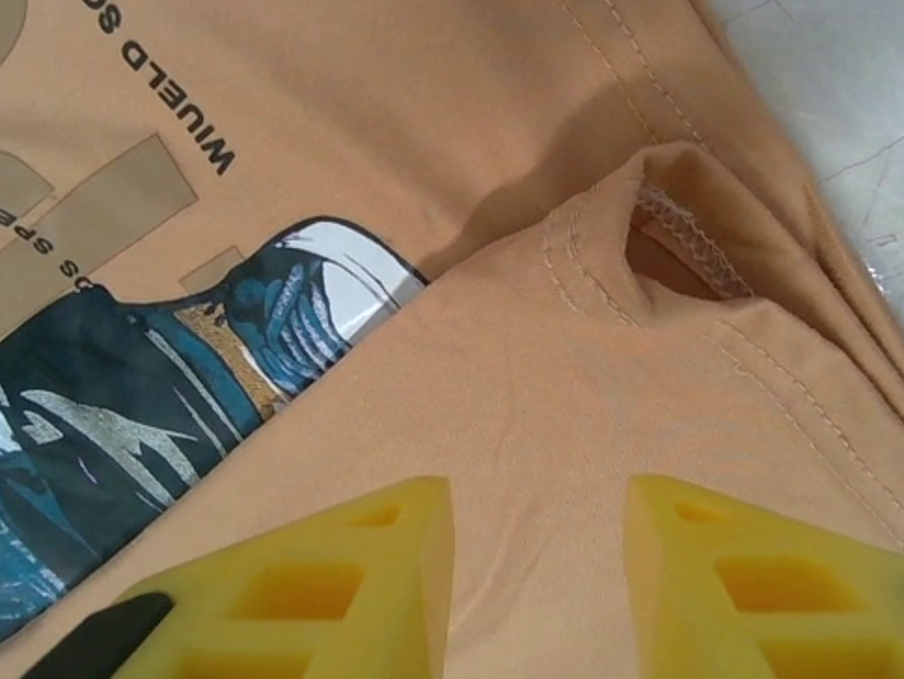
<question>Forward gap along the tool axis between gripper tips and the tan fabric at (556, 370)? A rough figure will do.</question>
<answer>approximately 60 mm</answer>
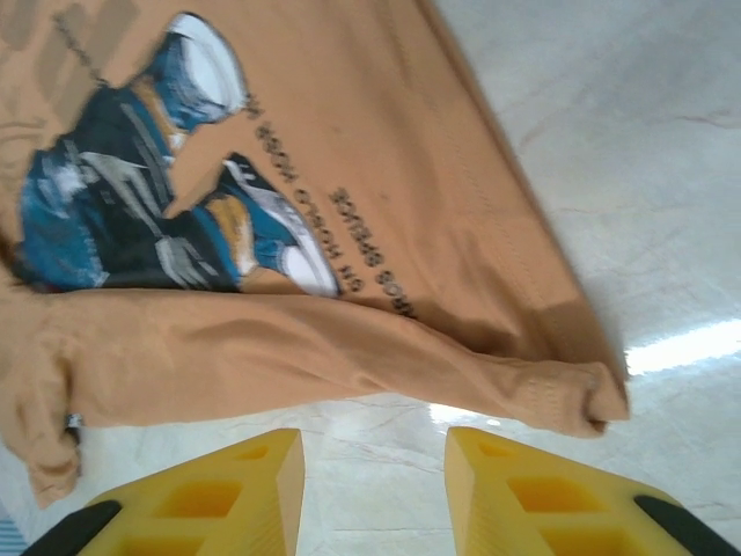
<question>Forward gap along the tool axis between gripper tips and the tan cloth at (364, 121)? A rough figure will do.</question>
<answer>approximately 116 mm</answer>
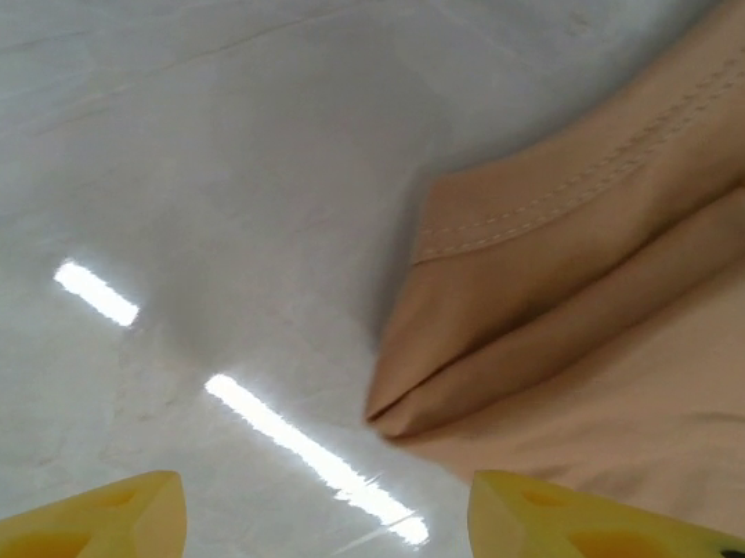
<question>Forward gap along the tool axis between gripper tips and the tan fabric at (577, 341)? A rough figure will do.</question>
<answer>approximately 28 mm</answer>
